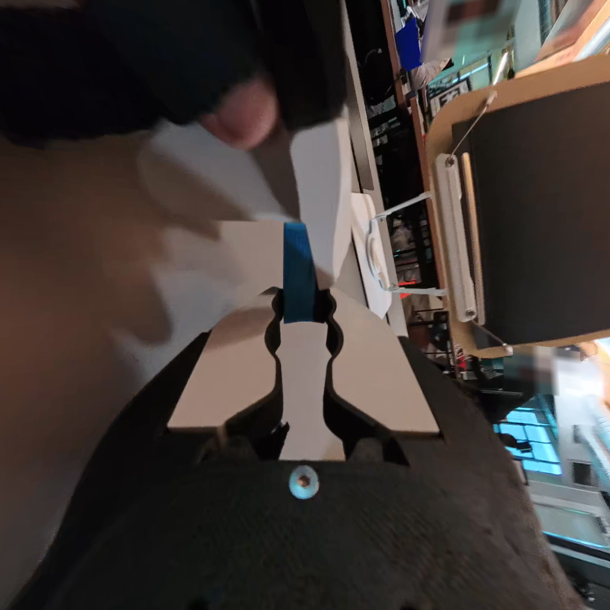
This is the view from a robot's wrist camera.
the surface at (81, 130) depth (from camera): 0.066 meters.
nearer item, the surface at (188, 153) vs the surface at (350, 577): The surface at (350, 577).
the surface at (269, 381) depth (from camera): 0.076 meters.
